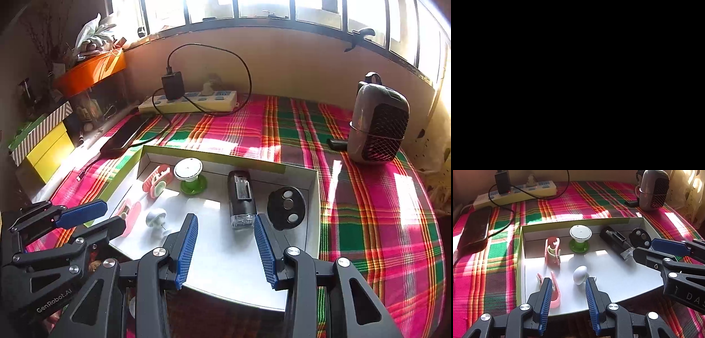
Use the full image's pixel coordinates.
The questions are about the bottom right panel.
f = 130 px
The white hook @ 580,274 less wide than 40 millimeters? yes
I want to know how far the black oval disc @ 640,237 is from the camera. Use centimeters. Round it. 22 centimeters
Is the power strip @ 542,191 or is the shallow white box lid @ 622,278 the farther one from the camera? the power strip
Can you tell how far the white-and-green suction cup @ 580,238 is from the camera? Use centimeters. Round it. 19 centimeters
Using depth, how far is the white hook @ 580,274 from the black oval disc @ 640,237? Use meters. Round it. 0.14 meters
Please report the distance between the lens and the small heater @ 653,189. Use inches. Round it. 11 inches
